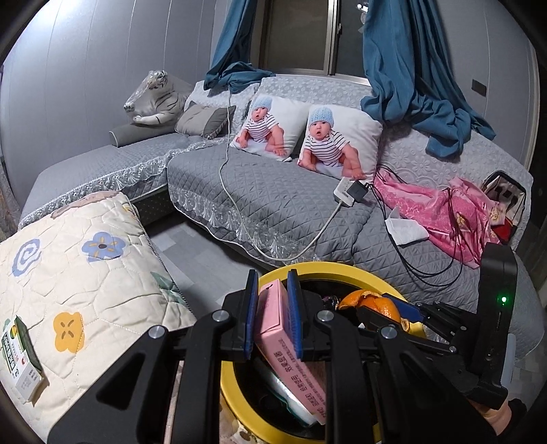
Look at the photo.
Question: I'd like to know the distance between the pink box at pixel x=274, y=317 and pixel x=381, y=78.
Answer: 112.9 cm.

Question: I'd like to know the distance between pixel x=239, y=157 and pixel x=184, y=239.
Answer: 54.9 cm.

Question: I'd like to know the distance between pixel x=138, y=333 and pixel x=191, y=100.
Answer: 198.3 cm.

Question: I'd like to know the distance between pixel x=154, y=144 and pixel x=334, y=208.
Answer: 127.2 cm.

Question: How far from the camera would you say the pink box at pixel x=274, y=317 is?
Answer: 8.8 cm.

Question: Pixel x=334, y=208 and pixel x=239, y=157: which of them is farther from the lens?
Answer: Pixel x=239, y=157.

